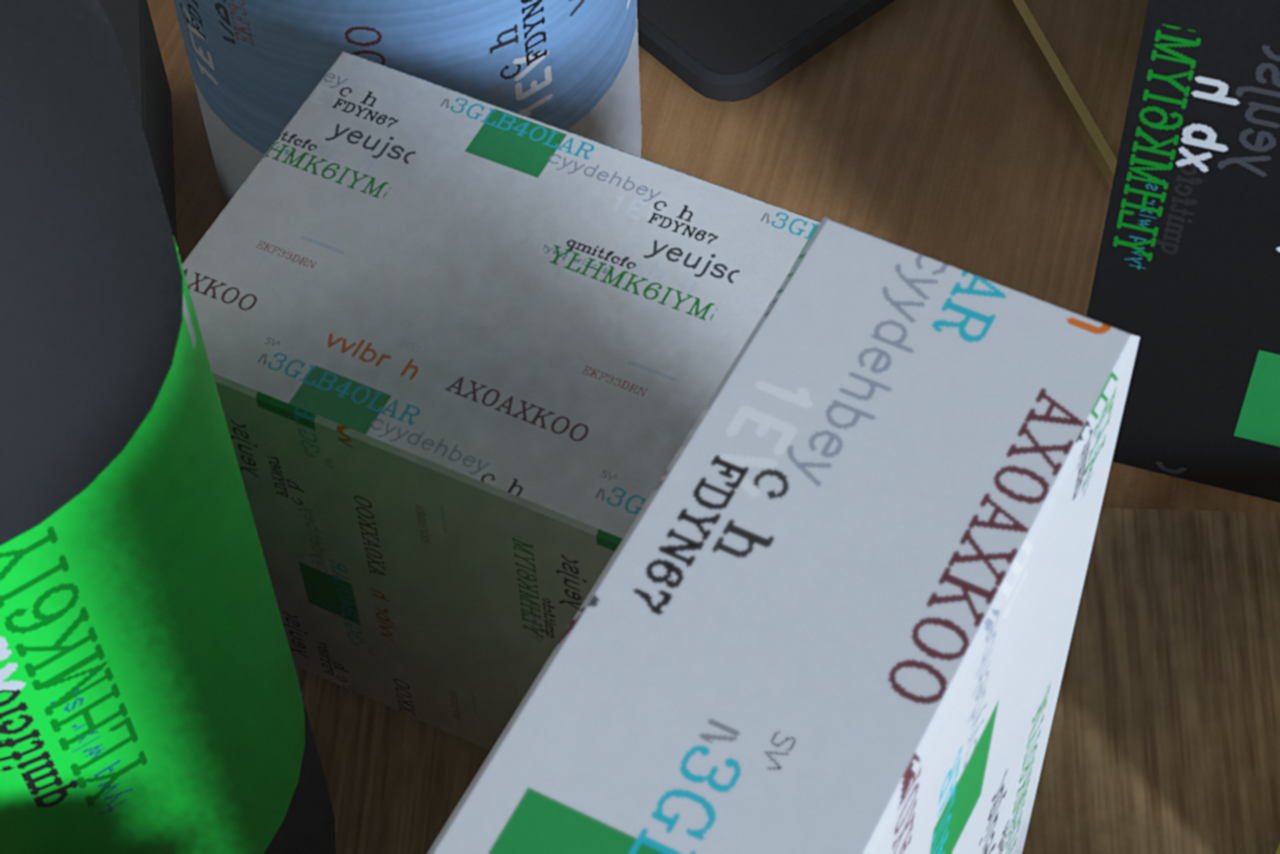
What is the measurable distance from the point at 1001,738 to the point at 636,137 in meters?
0.243

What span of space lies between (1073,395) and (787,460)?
0.031m

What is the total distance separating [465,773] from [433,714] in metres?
0.012

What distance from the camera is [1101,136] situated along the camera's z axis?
51.3 cm

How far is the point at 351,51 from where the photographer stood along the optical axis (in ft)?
1.423

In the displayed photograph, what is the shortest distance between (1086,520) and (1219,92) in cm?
12.8

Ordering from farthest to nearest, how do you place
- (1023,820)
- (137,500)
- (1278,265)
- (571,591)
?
(1278,265), (571,591), (1023,820), (137,500)

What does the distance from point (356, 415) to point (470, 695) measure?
0.071 metres

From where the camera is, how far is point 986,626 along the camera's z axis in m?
0.242

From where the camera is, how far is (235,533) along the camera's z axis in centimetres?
34.0

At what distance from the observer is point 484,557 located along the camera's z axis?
0.382 m

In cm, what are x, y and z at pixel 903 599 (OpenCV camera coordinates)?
(2.6, 1.7, 24.4)

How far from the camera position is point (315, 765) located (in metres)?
0.409

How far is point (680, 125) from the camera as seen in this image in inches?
20.58

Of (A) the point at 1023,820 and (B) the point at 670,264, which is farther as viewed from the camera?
(B) the point at 670,264

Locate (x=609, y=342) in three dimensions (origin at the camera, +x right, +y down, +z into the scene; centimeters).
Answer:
(-0.5, -1.3, 38.0)

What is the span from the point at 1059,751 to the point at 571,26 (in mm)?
155

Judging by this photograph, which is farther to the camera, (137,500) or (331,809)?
(331,809)

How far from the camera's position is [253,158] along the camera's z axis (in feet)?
1.550

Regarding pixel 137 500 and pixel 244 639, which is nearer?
pixel 137 500

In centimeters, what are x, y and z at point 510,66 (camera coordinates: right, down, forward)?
(-2.3, -6.4, 44.5)

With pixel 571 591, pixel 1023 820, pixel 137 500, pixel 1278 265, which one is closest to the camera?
pixel 137 500

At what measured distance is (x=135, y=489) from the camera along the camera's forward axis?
0.302m
